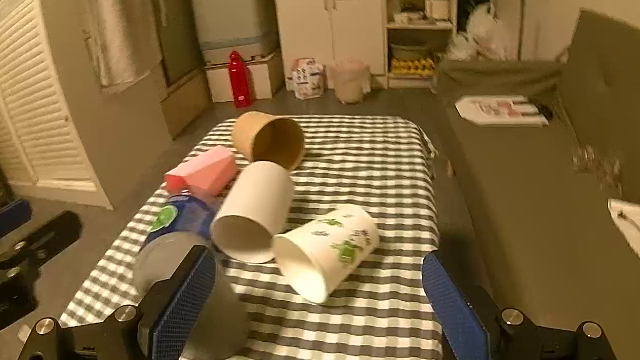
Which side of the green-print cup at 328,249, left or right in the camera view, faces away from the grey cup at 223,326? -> right
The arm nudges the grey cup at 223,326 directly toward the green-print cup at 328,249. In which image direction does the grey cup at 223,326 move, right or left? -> right
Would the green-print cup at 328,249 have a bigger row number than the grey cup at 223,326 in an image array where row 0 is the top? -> no
